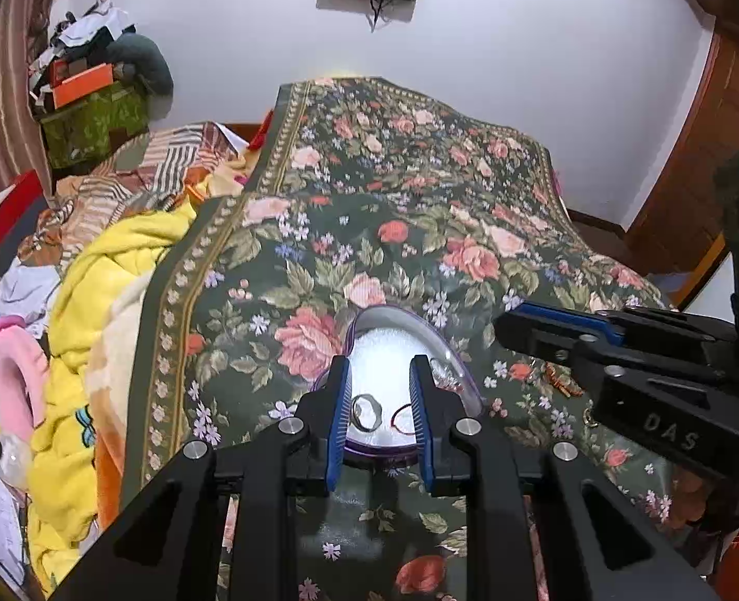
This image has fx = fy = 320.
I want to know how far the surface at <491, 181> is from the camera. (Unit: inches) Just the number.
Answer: 25.3
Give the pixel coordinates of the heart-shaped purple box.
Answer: <463, 374>
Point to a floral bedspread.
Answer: <409, 242>
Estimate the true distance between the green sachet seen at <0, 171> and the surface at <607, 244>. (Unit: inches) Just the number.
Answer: No green sachet in view.
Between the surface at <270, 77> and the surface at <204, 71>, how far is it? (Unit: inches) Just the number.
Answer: 13.5
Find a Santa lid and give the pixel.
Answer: No Santa lid visible.
